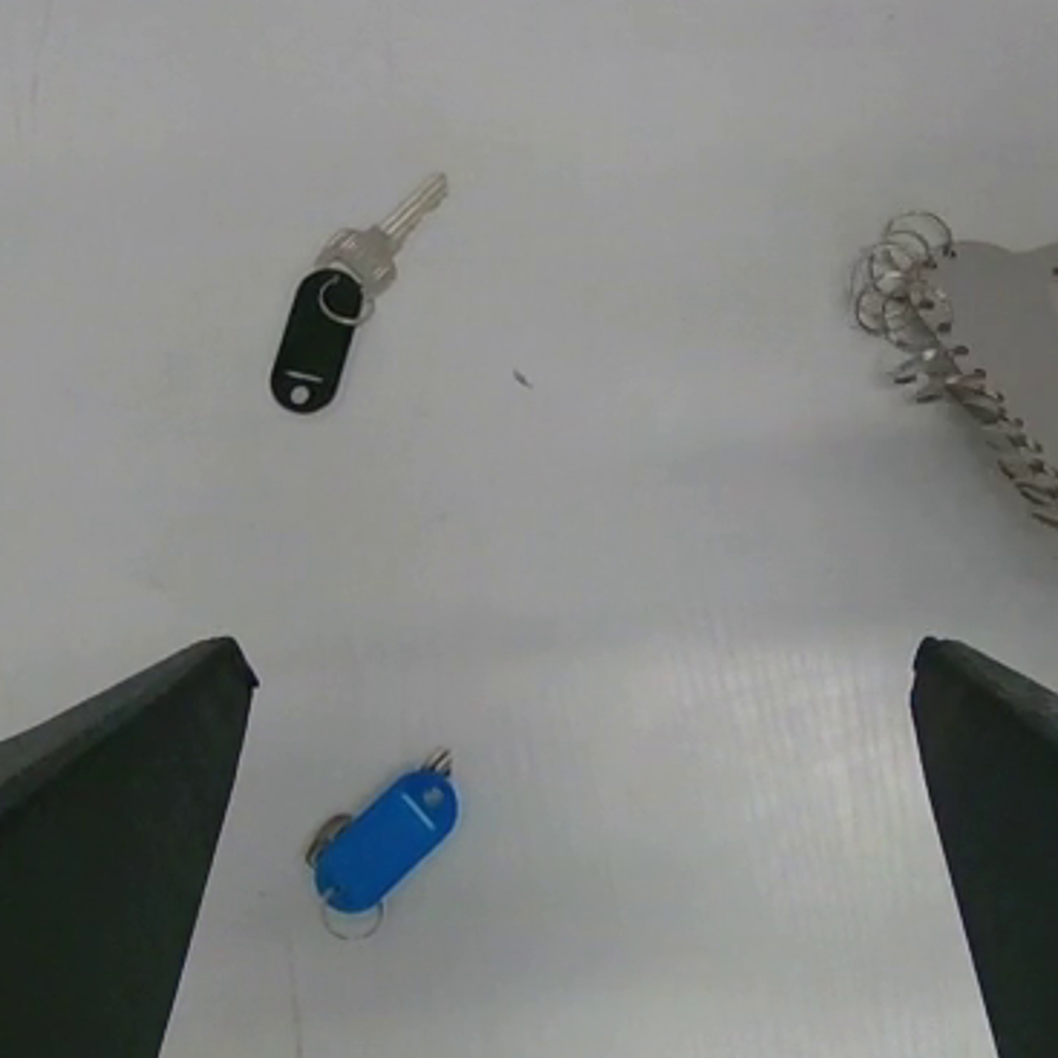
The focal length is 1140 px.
Looking through the camera, how would the blue tag at pixel (381, 843) have to move, left/right, up/down and forward/back, to end up at the black oblong tag at pixel (330, 324)? In centimetres, please.
=> 2.2 centimeters left, 15.5 centimeters up, 3.1 centimeters forward.
Considering only width, is the blue tag at pixel (381, 843) too wide to pass between fingers opened to 5 centimeters? Write 1 for yes and 0 for no.
=> 0
